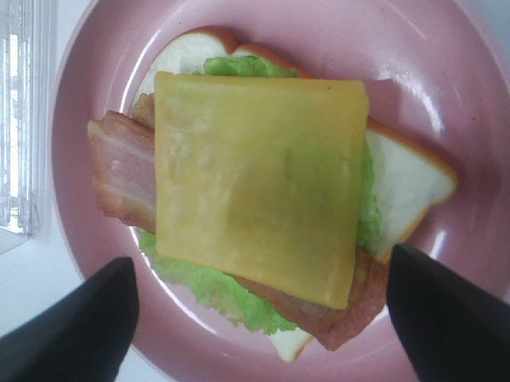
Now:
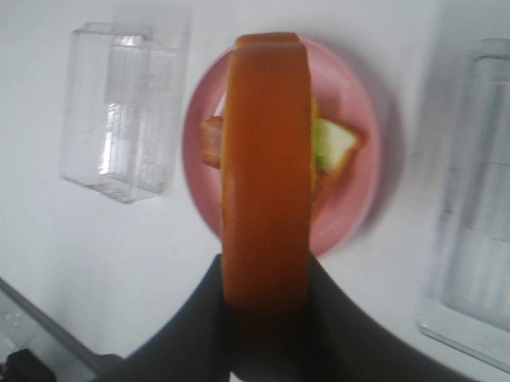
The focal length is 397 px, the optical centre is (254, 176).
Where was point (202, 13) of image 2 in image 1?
out of view
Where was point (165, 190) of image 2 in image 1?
[36, 232]
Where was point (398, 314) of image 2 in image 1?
out of view
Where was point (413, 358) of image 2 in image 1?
on the gripper
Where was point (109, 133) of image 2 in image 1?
out of view
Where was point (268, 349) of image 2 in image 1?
moved
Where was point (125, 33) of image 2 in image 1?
out of view
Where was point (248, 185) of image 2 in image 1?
moved
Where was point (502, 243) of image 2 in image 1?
out of view
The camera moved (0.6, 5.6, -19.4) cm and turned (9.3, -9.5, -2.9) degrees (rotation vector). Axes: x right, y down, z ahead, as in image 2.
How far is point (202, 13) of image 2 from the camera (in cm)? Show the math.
Match in image 1: out of view, so can't triangulate
Estimated depth ≈ 42.6 cm
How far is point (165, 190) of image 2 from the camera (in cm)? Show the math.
Match in image 1: (36, 232)
Lens distortion: small
Without the rotation = (36, 232) rotated by (-9.3, 9.5, 2.9) degrees = (106, 284)
Shift in y = 284 − 190 = 94 px
Pixels from centre = 284 − 176 = 108 px
Depth = (focal length × move down − pixels from centre × move ahead) ÷ shift = (397 × 5.6 − 108 × (-19.4)) ÷ 94 = (2223.2 − (-2095.2)) ÷ 94 = 4318.4 ÷ 94 = 45.9 cm
